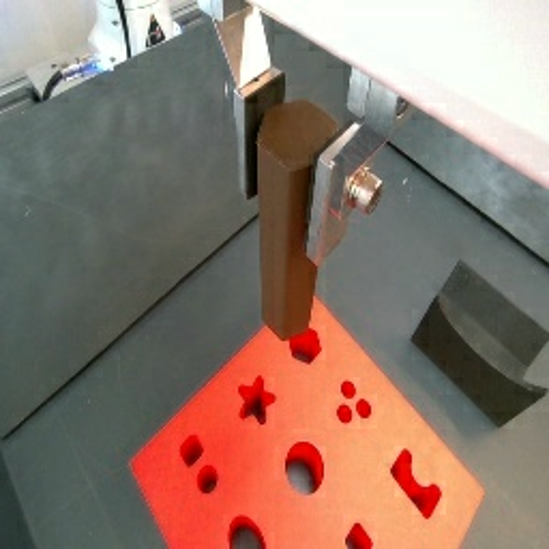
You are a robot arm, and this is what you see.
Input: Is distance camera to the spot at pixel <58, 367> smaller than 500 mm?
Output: yep
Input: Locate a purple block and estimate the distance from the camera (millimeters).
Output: The camera can't see the purple block from here.
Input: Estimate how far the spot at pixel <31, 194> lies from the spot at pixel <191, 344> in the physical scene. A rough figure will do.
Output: 211 mm
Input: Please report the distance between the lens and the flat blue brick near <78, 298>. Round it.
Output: I can't answer that: there isn't a flat blue brick in the photo.
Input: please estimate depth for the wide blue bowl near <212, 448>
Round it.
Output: This photo doesn't show any wide blue bowl.
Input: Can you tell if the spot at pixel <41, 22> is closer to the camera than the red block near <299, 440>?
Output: nope
